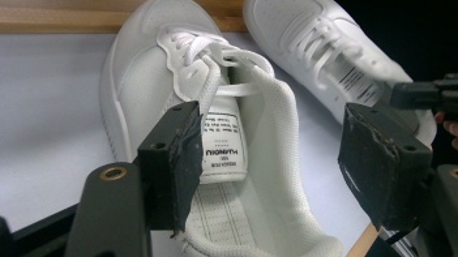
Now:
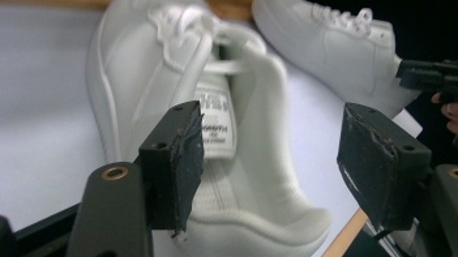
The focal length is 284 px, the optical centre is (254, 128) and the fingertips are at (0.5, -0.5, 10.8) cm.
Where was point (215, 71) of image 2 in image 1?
[225, 93]
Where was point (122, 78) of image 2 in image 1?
[134, 105]
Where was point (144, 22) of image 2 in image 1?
[154, 48]
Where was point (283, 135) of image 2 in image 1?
[293, 156]
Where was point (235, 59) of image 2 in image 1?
[244, 81]
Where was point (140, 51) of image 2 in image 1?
[151, 77]
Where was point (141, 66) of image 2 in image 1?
[153, 93]
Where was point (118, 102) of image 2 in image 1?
[131, 127]
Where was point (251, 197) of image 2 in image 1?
[262, 218]
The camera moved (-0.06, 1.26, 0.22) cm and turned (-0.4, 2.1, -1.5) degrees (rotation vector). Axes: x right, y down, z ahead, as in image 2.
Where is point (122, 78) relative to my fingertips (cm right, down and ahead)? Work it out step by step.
In image 1: (134, 105)
Lens distortion: small
With the camera's turn undone = (134, 105) rotated by (0.4, -2.1, 1.5) degrees = (122, 99)
Parallax in y = 99 - 78 = 21 px
Pixels from centre = 99 - 128 = -29 px
Depth = (focal length * move down - pixels from centre * move ahead) / parallax = (284 * 1.26 - (-29) * 0.22) / 21 = (357.84 - (-6.38)) / 21 = 364.22 / 21 = 17.3 cm
Right of the camera = (x - centre x) * depth / focal length = (122 - 254) * 17.3 / 284 = -8.0 cm
Down from the camera = (y - centre y) * depth / focal length = (78 - 128) * 17.3 / 284 = -3.0 cm
Offset = (right, down, depth) - fingertips = (-8.0, -3.0, 17.3) - (0.5, -0.5, 10.8) = (-8.5, -2.5, 6.5) cm
Between the fingers? no
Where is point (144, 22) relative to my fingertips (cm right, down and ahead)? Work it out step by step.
In image 1: (154, 48)
Lens distortion: small
With the camera's turn undone = (154, 48) rotated by (0.4, -2.1, 1.5) degrees = (144, 42)
Parallax in y = 42 - 22 = 20 px
Pixels from centre = 42 - 128 = -86 px
Depth = (focal length * move down - pixels from centre * move ahead) / parallax = (284 * 1.26 - (-86) * 0.22) / 20 = (357.84 - (-18.92)) / 20 = 376.76 / 20 = 18.8 cm
Right of the camera = (x - centre x) * depth / focal length = (144 - 254) * 18.8 / 284 = -7.3 cm
Down from the camera = (y - centre y) * depth / focal length = (22 - 128) * 18.8 / 284 = -7.0 cm
Offset = (right, down, depth) - fingertips = (-7.3, -7.0, 18.8) - (0.5, -0.5, 10.8) = (-7.8, -6.5, 8.0) cm
Between the fingers? no
